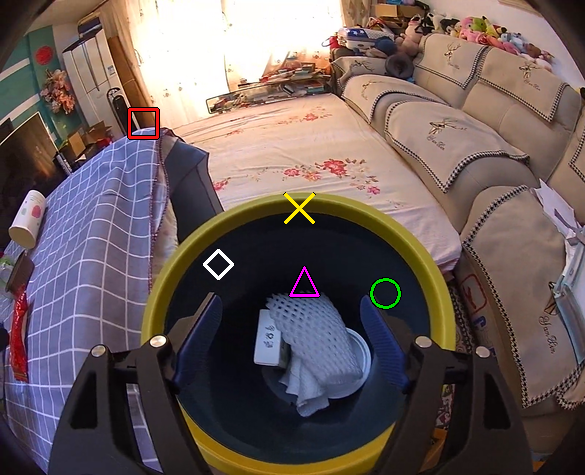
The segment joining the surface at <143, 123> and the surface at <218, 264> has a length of two hundred sixty-five centimetres.
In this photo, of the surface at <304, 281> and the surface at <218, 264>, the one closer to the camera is the surface at <218, 264>.
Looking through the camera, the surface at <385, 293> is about nineteen centimetres away.
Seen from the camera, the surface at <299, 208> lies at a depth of twenty-one centimetres.
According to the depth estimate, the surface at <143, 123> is one hundred eighty-seven centimetres from the camera.
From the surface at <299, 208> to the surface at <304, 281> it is ten centimetres.
